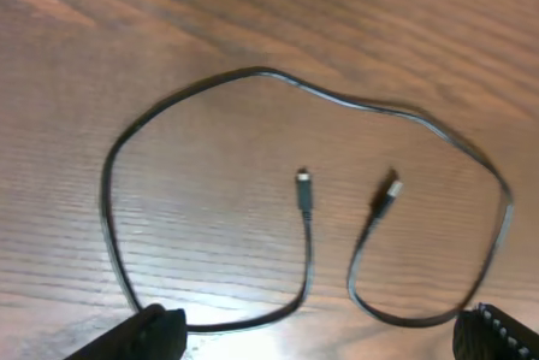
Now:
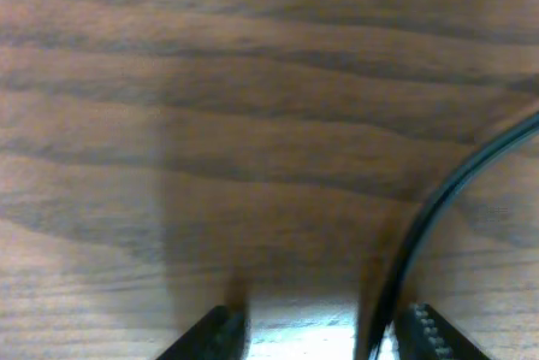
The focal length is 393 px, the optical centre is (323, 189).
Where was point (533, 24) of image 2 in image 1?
[457, 37]
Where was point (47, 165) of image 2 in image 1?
[326, 42]
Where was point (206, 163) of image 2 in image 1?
[370, 53]
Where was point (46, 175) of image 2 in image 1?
[325, 45]
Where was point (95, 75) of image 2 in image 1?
[348, 19]
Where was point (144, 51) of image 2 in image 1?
[362, 16]
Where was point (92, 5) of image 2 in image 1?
[352, 0]
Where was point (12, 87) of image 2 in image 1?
[324, 16]
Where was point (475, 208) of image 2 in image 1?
[437, 86]
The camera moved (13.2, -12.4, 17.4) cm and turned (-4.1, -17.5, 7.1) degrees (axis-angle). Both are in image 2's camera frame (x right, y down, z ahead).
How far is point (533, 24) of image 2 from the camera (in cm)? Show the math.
Match in image 1: (457, 37)
Lens distortion: small
Without the rotation = (457, 37) rotated by (4.1, 17.5, -7.1) degrees = (592, -53)
Parallax in y = -53 − 24 = -77 px
Pixels from centre = -53 − 189 = -242 px
Depth = (focal length × move down − pixels from centre × move ahead) / parallax = (393 × (-12.4) − (-242) × 17.4) / (-77) = (-4873.2 − (-4210.8)) / (-77) = -662.4 / (-77) = 8.6 cm
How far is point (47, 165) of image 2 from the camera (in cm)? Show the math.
Match in image 1: (326, 42)
Lens distortion: small
Without the rotation = (326, 42) rotated by (4.1, 17.5, -7.1) degrees = (430, -5)
Parallax in x = 430 − 47 = 383 px
Pixels from centre = 430 − 323 = 107 px
Depth = (focal length × move right − pixels from centre × move ahead) / parallax = (393 × 13.2 − 107 × 17.4) / 383 = (5187.6 − 1861.8) / 383 = 3325.8 / 383 = 8.7 cm
